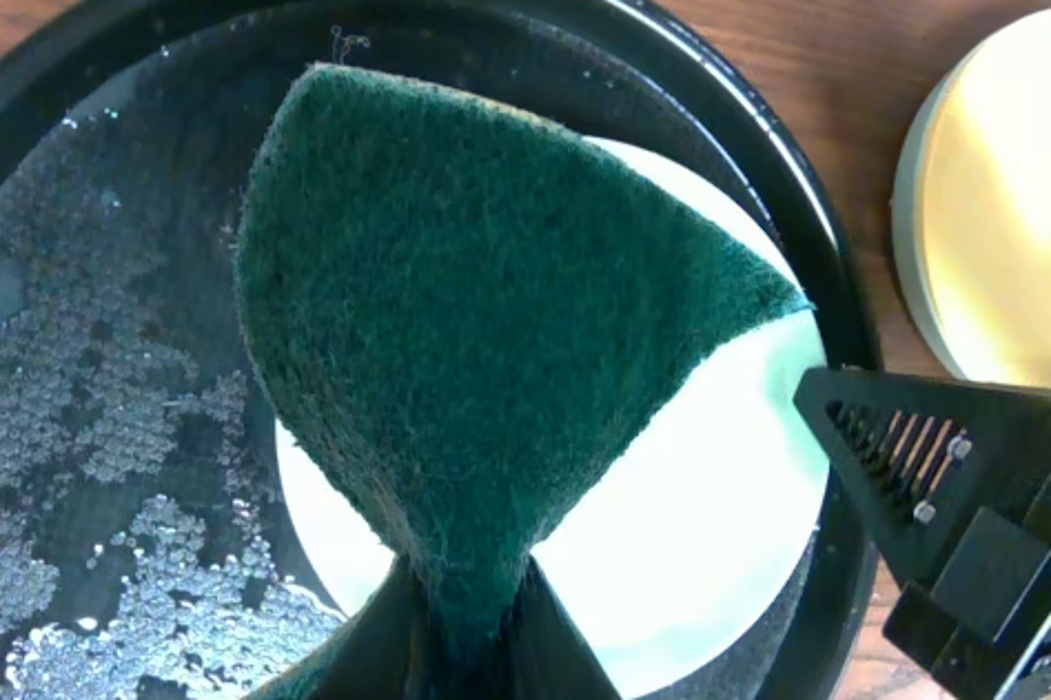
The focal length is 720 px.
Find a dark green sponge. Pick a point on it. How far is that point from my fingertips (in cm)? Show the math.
Where the fingertips would meet: pixel (459, 592), depth ≈ 9.5 cm
Dark green sponge: pixel (493, 295), depth ≈ 8.0 cm
Forward = object depth − fingertip depth = 8.0 − 9.5 = -1.5 cm
Right of the fingertips ≈ 0.4 cm
Down from the fingertips ≈ -3.8 cm
Straight-line distance = √(forward² + right² + down²) = √((-1.5)² + 0.4² + (-3.8)²) = 4.1 cm
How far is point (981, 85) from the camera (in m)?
0.31
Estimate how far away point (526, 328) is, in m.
0.08
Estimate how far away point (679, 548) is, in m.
0.27
